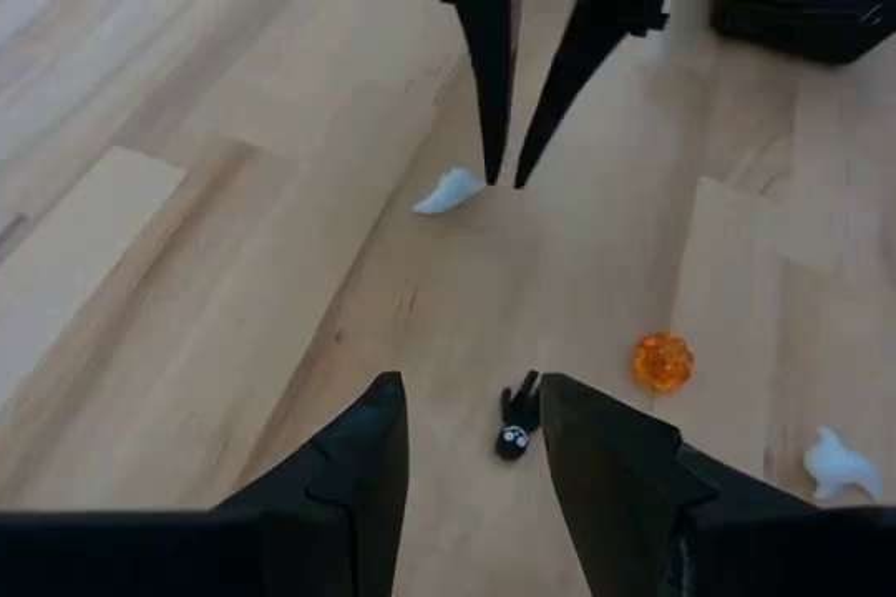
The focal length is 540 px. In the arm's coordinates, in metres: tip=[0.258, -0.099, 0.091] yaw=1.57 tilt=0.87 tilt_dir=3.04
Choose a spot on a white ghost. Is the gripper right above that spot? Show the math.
White ghost: at (838, 466)
Going straight down, the gripper lands at: (431, 489)
Gap right in the picture ≈ 0.156 m
Gap up in the picture ≈ 0.008 m
Picture right, in the arm's axes = (cos(yaw), sin(yaw)) = (cos(1.57), sin(1.57)) = (0.001, 1.000)
Picture up, in the arm's axes = (-sin(yaw), cos(yaw)) = (-1.000, 0.001)
Move = gap right × picture right + gap up × picture up = 0.156 × (0.001, 1.000) + 0.008 × (-1.000, 0.001) = (-0.008, 0.156) m
Goal = tip + move = (0.258, -0.099) + (-0.008, 0.156) = (0.250, 0.057) m
Distance to move = √((-0.008)² + 0.156²) = 0.156 m
Lined up (within 0.02 m)? 0.156 ≥ 0.02, so no
